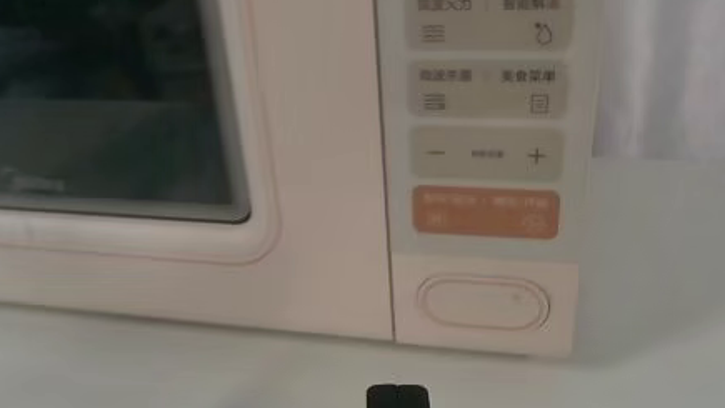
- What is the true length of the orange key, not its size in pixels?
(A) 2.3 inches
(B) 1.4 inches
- A
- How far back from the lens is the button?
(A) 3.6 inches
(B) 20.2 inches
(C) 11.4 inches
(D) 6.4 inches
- C
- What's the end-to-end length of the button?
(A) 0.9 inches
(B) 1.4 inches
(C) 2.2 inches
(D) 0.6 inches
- C
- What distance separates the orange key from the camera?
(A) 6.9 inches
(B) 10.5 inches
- B
